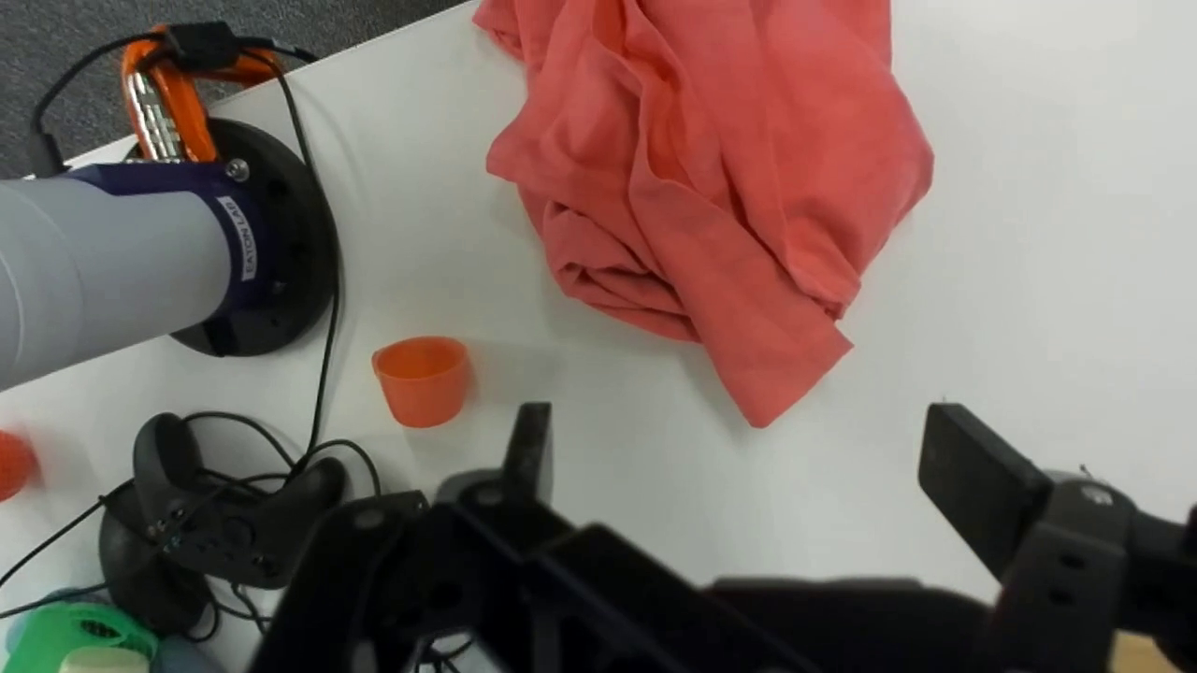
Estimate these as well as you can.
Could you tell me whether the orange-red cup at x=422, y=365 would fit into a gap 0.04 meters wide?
no
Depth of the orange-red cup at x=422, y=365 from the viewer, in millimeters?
The camera is 458 millimeters from the orange-red cup at x=422, y=365.
